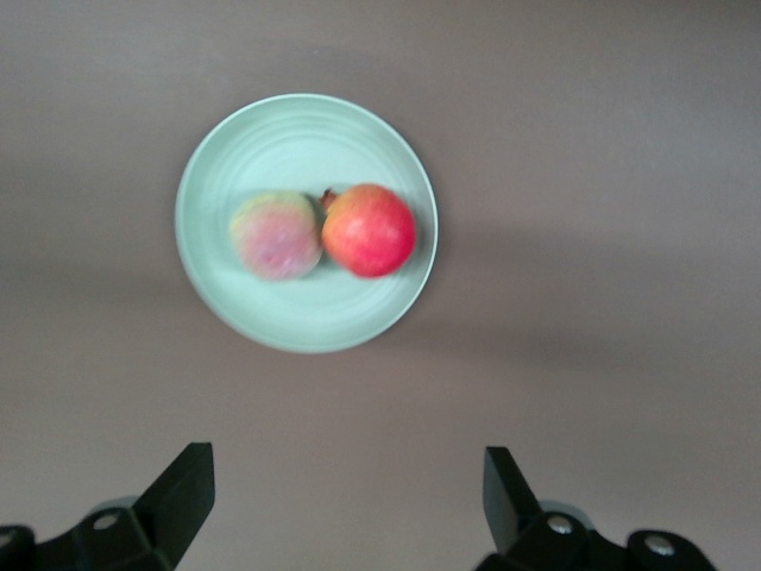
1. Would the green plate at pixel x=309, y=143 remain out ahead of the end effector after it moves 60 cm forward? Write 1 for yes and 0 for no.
0
